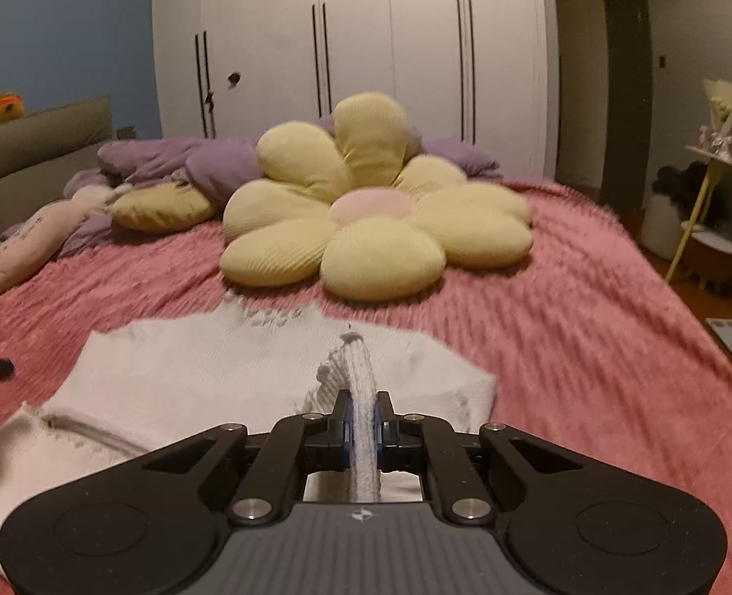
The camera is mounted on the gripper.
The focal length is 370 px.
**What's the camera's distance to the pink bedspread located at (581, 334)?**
That's 32.6 centimetres.

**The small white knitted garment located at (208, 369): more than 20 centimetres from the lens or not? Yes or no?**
Yes

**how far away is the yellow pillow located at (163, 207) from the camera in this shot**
It's about 71.2 centimetres away.

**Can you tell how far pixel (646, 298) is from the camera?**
Somewhere near 36.4 centimetres.

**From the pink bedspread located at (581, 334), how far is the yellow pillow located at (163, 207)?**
Approximately 79.9 centimetres.

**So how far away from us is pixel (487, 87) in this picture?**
Roughly 165.4 centimetres from the viewpoint.

